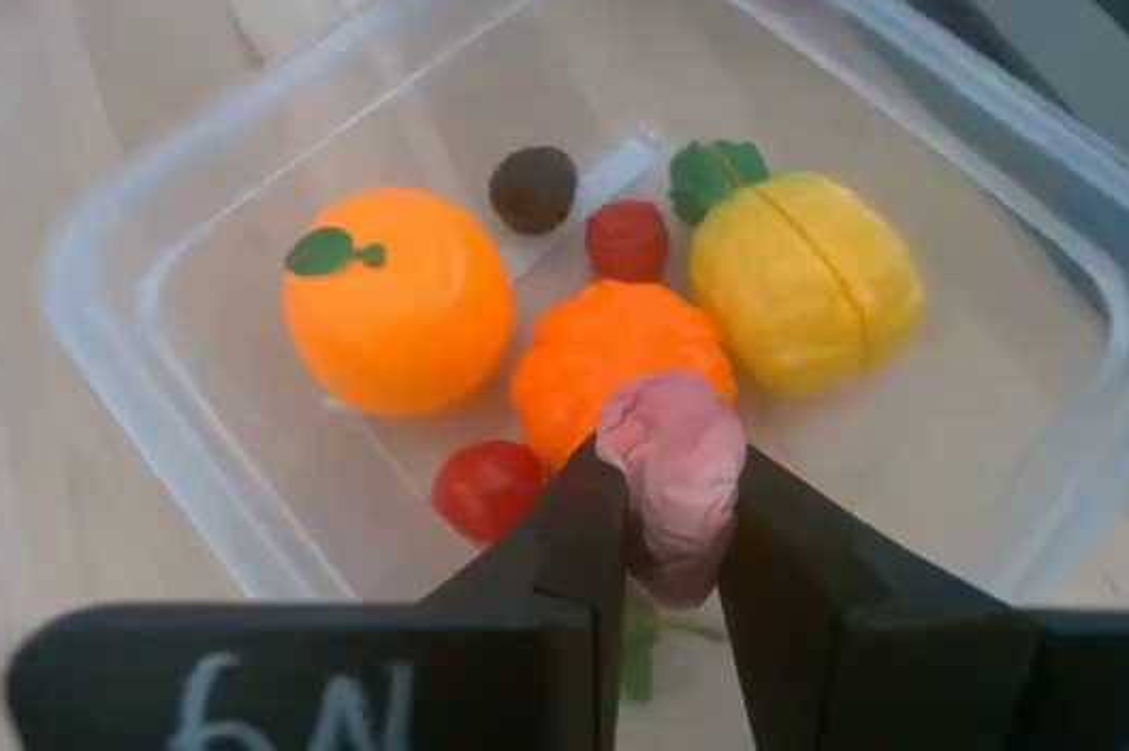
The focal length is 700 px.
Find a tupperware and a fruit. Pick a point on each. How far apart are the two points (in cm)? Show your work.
Tupperware: at (982, 449), depth ≈ 18.5 cm
Fruit: at (395, 278), depth ≈ 14.7 cm
Difference across the image ≈ 15.2 cm
Depth difference = 18.5 - 14.7 = 3.8 cm
Total distance = √(difference across the image² + depth difference²) = √(15.2² + 3.8²) = 15.7 cm
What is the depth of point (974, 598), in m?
0.060
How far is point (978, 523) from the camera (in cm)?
17.8
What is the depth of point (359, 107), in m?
0.225
